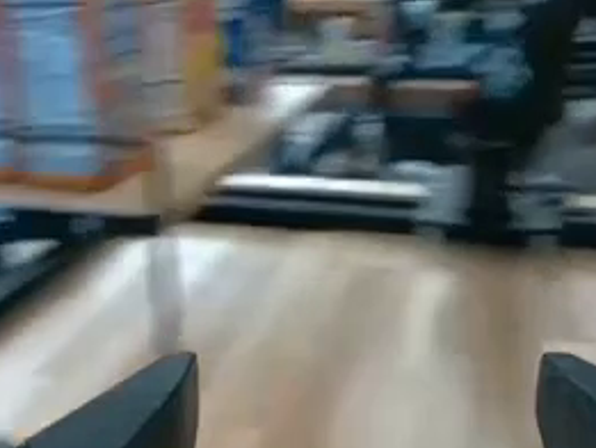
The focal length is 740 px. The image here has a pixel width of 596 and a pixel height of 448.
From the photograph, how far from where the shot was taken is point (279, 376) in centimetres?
49.1

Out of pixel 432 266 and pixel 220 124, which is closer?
pixel 220 124

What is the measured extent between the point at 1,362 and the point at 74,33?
26.5 cm

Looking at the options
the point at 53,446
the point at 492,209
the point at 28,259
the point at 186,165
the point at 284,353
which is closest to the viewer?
the point at 53,446

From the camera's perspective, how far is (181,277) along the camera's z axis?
65.2cm

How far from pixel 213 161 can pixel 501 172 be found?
36.6 cm

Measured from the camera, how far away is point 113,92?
1.239ft

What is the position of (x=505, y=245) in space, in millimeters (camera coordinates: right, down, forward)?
(204, 22, 722)

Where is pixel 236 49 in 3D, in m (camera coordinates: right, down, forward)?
(-0.049, -0.139, 0.597)

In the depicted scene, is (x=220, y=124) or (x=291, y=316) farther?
(x=291, y=316)

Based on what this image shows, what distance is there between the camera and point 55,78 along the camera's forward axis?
1.178 ft

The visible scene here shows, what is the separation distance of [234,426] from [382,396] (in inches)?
3.82

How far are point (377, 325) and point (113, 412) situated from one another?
0.49 metres

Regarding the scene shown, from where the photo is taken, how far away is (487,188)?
28.34 inches

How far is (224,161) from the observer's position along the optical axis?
442 millimetres

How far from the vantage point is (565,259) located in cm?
68.9

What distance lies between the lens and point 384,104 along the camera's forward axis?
6.010 feet

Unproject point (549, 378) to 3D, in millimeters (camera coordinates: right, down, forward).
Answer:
(35, 22, 103)

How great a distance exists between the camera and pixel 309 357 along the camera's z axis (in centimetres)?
51.5

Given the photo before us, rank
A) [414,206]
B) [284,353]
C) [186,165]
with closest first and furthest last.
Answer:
[186,165], [284,353], [414,206]

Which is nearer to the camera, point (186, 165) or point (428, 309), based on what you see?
point (186, 165)

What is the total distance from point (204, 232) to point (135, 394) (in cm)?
68.1

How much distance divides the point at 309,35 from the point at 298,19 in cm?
12.5
